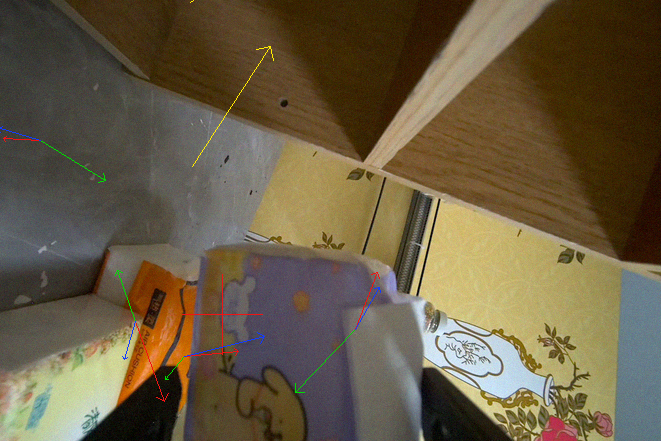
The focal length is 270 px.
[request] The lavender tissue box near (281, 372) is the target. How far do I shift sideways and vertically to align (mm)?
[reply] Adjust 3 millimeters left and 18 millimeters up.
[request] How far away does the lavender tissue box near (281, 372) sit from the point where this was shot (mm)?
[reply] 78 millimeters from the camera.
